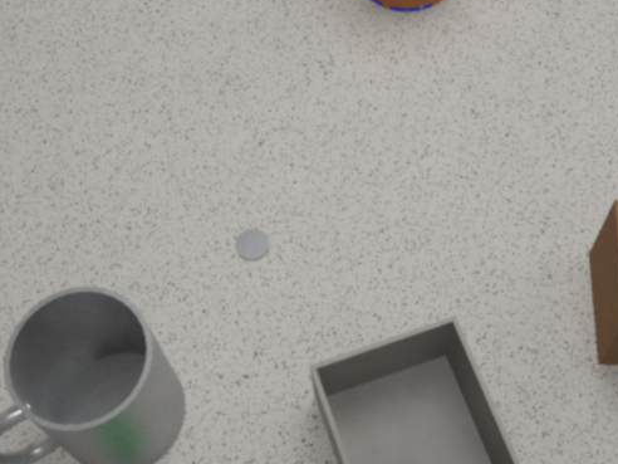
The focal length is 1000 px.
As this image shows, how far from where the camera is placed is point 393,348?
0.576 meters

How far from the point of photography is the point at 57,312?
55.2 cm

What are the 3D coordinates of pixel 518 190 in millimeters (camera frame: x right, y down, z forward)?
(141, -28, 671)

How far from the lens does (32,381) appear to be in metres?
0.560

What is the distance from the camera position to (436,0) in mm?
729

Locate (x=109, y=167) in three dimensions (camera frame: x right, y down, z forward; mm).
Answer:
(-139, -45, 695)

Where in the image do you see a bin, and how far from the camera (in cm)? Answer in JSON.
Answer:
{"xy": [420, 443], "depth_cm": 60.0}

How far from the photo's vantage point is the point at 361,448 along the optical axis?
60.1cm

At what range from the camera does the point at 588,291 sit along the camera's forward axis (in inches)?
25.13

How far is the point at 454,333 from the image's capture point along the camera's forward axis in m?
0.576

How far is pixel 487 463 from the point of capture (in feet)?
1.946

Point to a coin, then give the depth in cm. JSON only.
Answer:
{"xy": [253, 244], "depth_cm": 66.2}
